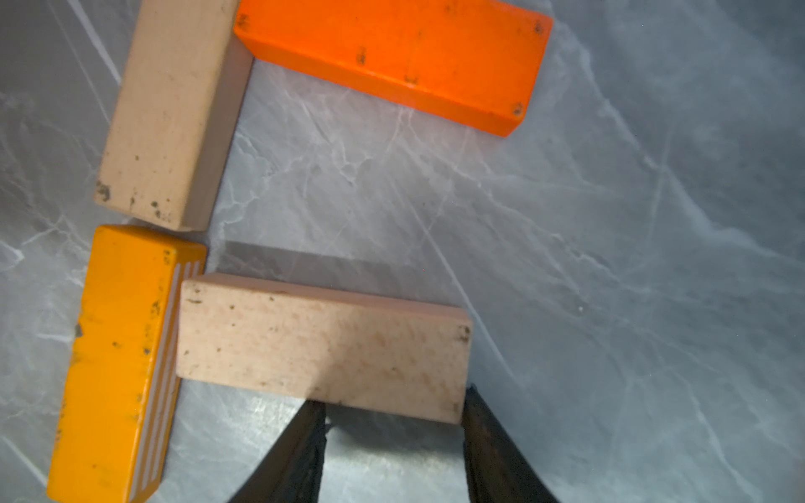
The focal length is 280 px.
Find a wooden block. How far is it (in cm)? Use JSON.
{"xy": [356, 350], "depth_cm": 8.3}
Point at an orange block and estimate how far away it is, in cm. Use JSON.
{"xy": [445, 56], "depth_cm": 8.0}
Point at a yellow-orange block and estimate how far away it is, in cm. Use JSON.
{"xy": [121, 386], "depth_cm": 8.9}
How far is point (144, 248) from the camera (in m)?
0.087
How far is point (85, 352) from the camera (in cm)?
9.0
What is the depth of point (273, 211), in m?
0.099
